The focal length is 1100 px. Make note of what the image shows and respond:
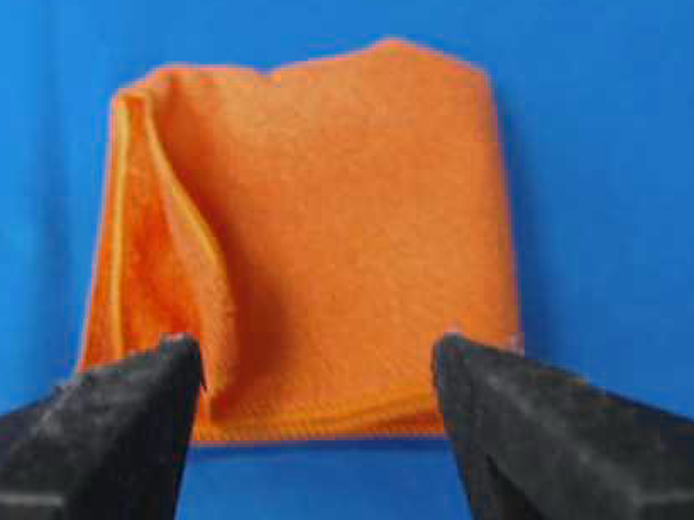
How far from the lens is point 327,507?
34.6cm

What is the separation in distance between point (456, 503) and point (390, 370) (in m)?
0.047

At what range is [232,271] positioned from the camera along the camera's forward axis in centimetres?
37.8

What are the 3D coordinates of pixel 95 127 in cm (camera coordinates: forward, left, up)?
(43.5, 10.0, 5.3)

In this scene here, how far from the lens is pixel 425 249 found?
377 millimetres

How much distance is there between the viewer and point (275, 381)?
359mm

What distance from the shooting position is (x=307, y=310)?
37.2 cm

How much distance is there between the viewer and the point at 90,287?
393 mm

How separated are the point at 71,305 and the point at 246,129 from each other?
9.1cm

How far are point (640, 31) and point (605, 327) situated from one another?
0.443 feet

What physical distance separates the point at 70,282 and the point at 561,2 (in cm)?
22.5

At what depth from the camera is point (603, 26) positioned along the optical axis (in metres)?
0.447

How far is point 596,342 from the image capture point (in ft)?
1.219

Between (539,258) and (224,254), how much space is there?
11.0 centimetres

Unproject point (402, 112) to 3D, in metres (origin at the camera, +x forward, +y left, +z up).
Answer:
(0.404, -0.020, 0.053)

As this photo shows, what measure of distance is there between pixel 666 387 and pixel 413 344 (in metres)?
0.083

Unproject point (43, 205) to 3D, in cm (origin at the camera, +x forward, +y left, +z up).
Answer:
(41.5, 11.6, 2.1)

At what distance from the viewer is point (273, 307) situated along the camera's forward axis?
373 mm
